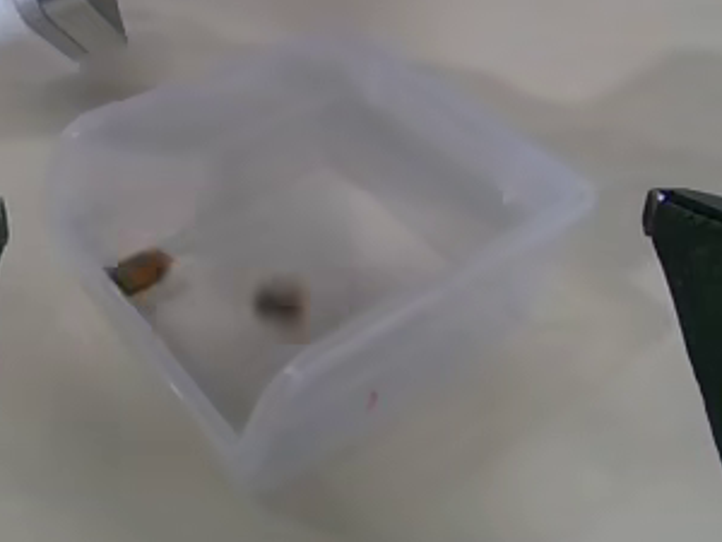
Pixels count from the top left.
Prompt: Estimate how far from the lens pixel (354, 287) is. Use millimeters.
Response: 258 millimeters

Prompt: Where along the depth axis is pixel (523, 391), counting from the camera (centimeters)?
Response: 23.5 centimeters

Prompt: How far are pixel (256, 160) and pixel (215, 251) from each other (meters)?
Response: 0.041 meters

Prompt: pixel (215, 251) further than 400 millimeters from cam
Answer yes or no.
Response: no

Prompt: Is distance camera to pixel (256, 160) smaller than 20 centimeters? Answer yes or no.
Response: no

